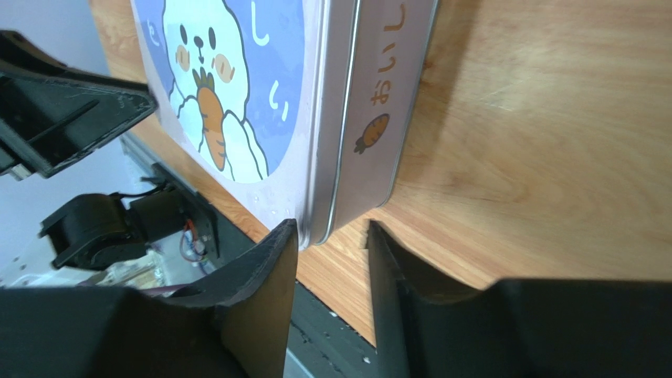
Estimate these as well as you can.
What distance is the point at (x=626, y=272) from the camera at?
0.116m.

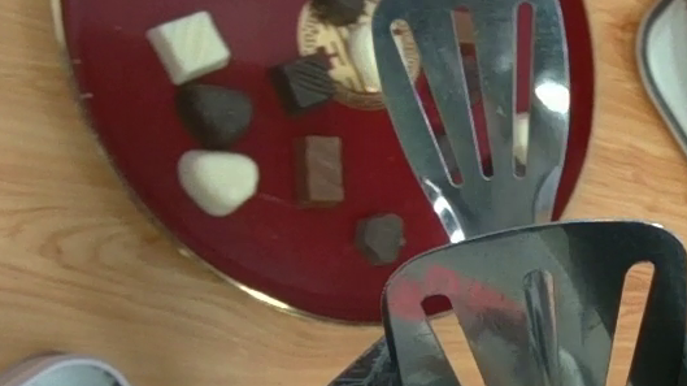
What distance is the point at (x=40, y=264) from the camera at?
0.396m.

